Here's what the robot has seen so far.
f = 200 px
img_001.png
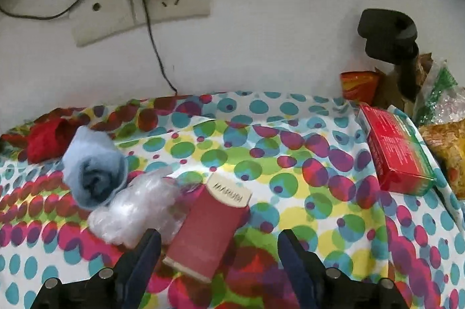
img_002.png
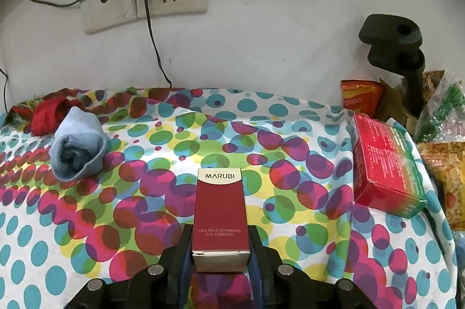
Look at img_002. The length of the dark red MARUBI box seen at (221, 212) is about 6 cm.
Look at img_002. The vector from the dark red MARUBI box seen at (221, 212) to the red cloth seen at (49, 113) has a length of 27 cm.
